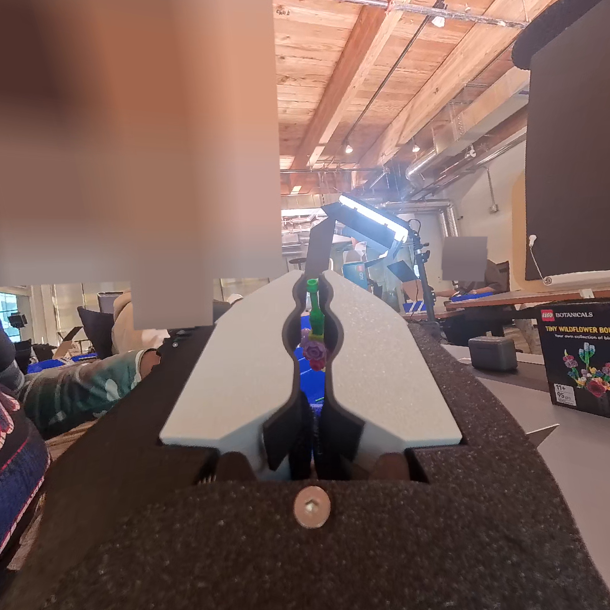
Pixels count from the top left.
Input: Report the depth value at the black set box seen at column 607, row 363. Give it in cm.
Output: 33 cm
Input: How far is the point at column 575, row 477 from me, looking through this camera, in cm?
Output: 26 cm
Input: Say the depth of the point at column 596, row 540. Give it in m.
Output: 0.20 m
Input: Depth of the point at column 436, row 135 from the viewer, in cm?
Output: 395 cm
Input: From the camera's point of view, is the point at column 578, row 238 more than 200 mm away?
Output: yes
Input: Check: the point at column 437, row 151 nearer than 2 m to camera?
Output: no
